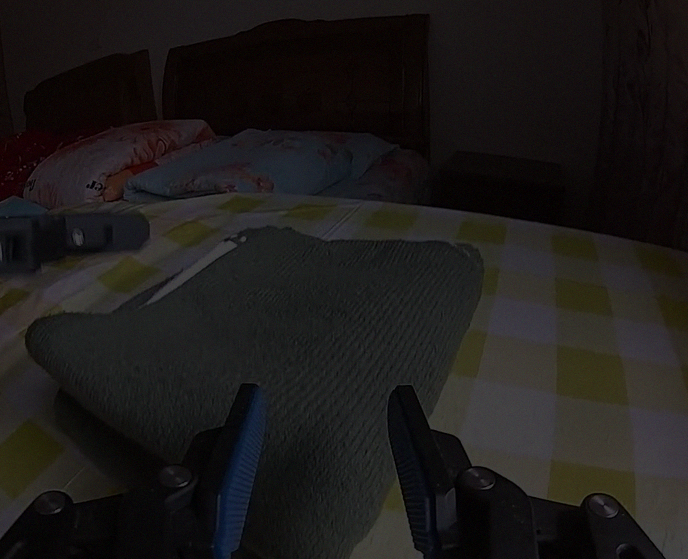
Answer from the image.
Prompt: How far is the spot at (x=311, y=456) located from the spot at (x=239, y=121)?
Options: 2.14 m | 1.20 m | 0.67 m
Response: 2.14 m

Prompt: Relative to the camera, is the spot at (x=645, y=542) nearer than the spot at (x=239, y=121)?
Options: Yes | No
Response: Yes

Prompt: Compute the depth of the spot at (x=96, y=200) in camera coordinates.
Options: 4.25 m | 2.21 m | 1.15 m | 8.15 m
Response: 1.15 m

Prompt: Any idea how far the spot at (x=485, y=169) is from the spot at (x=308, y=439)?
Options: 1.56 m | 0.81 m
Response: 1.56 m

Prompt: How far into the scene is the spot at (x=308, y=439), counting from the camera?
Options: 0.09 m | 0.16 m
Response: 0.16 m

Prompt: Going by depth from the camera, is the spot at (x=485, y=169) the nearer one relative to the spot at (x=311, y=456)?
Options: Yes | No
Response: No

